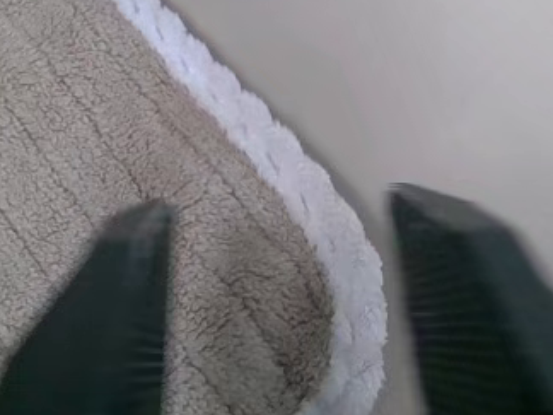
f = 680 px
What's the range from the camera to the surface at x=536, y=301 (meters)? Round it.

0.07 meters

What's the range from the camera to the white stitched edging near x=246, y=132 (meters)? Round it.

0.13 meters

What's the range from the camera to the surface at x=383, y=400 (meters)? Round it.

0.11 meters

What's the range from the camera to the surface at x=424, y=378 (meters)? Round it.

0.09 meters

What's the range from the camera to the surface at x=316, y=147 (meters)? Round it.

0.13 meters

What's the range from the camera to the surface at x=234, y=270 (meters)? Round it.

0.12 meters

